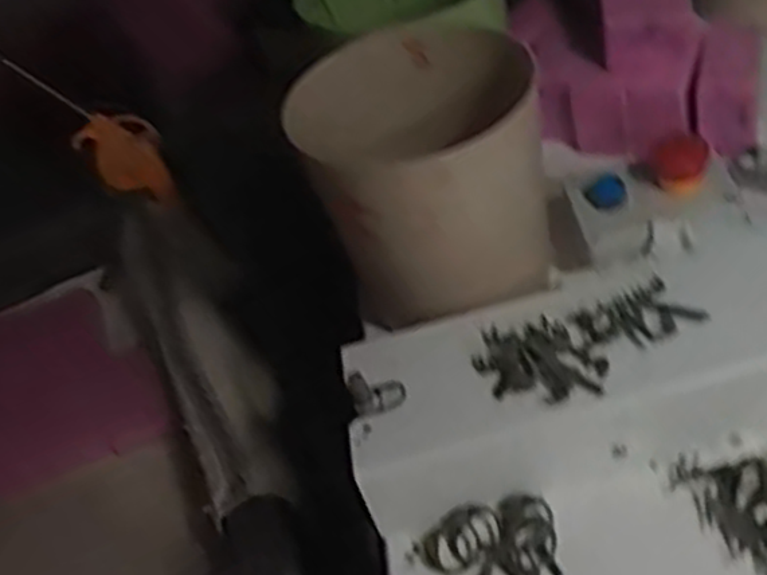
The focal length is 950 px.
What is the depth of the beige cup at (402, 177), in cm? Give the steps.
Opposite edges: (417, 24), (417, 324)
Real size ≈ 14.6 cm
Size in the image = 324 − 24 = 300 px
Distance from the camera = focal length × real size ÷ size in the image = 950 × 14.6 ÷ 300 = 46.2 cm
